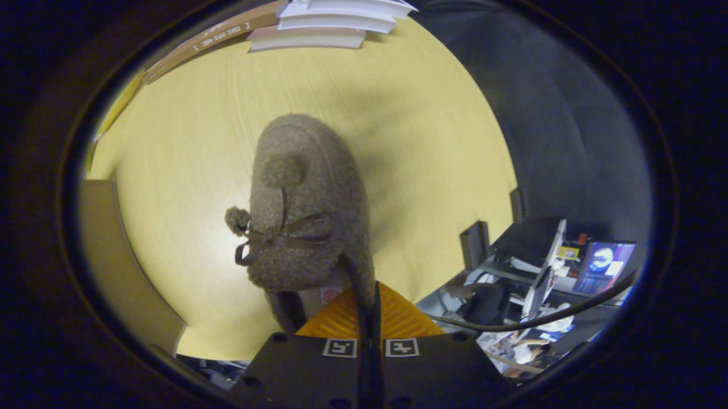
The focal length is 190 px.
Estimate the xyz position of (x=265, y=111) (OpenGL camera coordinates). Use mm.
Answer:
(-107, 116, -169)

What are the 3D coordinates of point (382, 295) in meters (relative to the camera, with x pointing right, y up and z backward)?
(0.012, -0.069, -0.116)

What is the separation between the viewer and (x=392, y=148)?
0.721 ft

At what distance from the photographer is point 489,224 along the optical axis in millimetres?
285

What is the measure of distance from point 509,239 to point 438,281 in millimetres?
1306

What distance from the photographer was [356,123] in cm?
20.4

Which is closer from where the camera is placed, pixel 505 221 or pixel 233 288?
pixel 233 288

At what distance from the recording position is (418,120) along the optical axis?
0.232m

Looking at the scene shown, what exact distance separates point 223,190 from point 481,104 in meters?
0.445

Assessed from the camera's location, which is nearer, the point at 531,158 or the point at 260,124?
the point at 260,124

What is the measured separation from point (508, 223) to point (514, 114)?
431 mm

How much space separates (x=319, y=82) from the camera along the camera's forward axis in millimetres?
187

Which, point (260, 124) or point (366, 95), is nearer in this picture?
point (260, 124)

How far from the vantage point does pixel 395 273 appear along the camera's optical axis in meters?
0.225

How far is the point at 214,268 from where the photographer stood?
15.4 centimetres

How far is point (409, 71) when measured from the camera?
22.8 centimetres

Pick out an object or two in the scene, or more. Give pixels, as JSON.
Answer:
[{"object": "desk", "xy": [184, 140]}, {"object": "box", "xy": [116, 259]}, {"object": "fuzzy shoe", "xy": [309, 206]}]

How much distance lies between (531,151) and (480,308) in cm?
69.9
